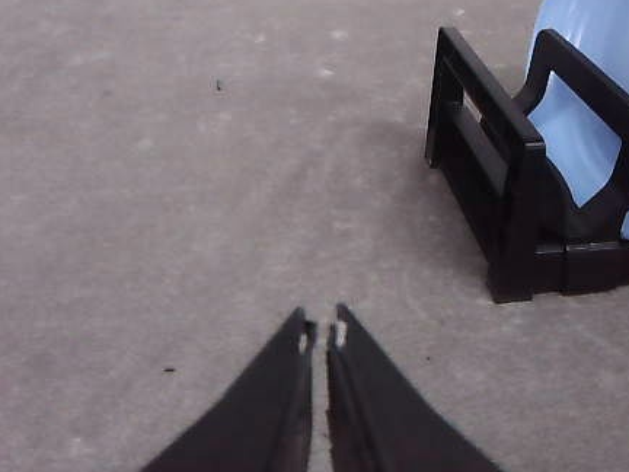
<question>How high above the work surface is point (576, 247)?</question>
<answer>Point (576, 247) is 23 millimeters above the work surface.</answer>
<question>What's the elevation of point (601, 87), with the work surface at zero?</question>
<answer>Point (601, 87) is 75 millimeters above the work surface.</answer>
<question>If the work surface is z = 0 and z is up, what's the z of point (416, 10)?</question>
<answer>Relative to the work surface, the height of point (416, 10) is 0 millimeters.</answer>
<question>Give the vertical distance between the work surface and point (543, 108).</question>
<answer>Measured up from the work surface, point (543, 108) is at 38 millimeters.</answer>
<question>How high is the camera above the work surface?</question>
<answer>The camera is 205 millimeters above the work surface.</answer>
